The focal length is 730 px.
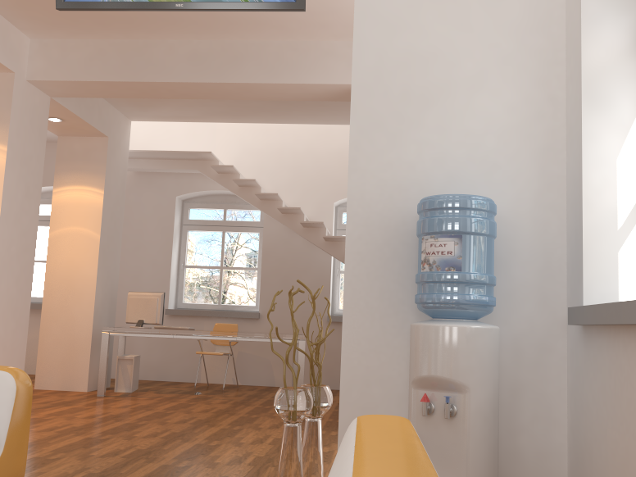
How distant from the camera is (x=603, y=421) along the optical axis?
2.98 meters

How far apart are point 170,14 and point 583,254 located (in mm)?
4141

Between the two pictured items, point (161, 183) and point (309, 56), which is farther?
point (161, 183)

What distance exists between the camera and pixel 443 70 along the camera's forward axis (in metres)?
3.84

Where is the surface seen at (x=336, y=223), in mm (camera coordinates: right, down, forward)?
(270, -222, 10619)

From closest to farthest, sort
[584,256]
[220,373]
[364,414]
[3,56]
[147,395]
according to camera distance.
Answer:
[584,256], [364,414], [3,56], [147,395], [220,373]

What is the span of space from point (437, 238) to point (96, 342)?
6224mm

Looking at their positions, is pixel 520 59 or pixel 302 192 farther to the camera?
pixel 302 192

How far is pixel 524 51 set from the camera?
150 inches

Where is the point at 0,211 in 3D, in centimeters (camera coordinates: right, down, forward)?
(-277, -24, 635)

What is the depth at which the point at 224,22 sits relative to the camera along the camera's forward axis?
6174 mm

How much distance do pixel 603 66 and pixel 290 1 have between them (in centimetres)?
164

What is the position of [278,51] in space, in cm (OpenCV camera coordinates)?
(-36, -168, 651)

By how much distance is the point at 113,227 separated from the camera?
29.4 ft

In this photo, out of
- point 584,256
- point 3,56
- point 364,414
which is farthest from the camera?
point 3,56

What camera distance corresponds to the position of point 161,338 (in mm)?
10298

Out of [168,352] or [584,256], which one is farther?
[168,352]

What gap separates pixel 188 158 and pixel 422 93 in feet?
20.9

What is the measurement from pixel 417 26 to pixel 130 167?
681cm

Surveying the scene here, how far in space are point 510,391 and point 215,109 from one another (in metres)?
6.04

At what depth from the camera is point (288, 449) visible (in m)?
3.68

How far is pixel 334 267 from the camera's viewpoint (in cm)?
1054

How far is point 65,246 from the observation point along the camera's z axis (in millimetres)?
8587
